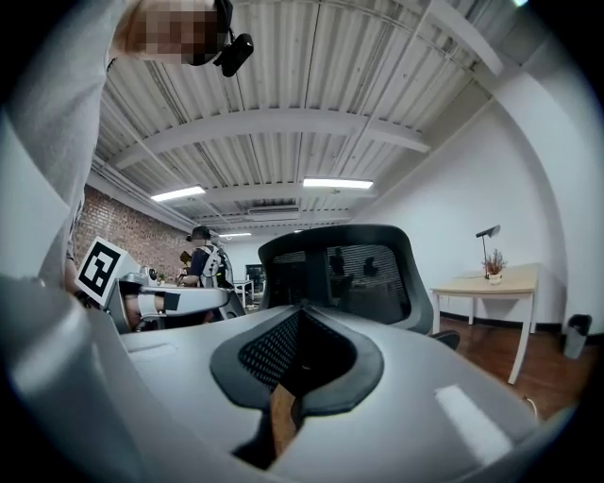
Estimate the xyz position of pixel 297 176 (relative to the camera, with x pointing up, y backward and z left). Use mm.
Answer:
(1227, -2807, 92)

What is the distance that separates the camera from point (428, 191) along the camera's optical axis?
187.6 centimetres

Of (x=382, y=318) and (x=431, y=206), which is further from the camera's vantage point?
(x=431, y=206)

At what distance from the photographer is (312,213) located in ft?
15.259

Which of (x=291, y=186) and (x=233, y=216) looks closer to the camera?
(x=291, y=186)

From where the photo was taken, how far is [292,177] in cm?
281.7

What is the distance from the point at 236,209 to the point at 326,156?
2.913 meters

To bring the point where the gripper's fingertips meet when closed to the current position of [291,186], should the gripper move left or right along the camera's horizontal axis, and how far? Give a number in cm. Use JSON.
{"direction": "left", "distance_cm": 23.1}

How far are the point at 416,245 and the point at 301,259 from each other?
9.749ft

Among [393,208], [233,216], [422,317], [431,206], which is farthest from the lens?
[233,216]

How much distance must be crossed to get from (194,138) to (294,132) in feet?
4.360

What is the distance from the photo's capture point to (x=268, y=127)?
4.555 ft

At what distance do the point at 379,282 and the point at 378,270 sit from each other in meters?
0.018

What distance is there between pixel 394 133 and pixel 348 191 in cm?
164.3

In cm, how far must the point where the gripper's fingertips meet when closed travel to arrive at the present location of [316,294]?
9.8

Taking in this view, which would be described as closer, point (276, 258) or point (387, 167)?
point (276, 258)

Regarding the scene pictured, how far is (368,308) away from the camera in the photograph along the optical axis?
0.594 ft

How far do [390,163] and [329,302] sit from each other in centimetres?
322.7

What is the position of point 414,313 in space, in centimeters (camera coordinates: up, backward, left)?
(-11.3, -16.1, -16.4)

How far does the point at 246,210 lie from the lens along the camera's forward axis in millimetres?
3984

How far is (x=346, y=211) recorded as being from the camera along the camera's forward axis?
4790 mm

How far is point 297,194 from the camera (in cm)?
300.3

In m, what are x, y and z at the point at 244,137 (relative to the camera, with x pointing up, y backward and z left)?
(1.431, -1.731, 0.827)

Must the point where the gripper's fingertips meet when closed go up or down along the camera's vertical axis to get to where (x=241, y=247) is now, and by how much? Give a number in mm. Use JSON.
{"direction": "down", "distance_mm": 338}

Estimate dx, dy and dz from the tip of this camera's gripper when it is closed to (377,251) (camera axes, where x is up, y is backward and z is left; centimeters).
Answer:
(3.1, -8.7, -11.8)

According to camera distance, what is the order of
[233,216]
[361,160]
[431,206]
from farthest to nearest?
1. [233,216]
2. [361,160]
3. [431,206]

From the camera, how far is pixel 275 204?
3.865m
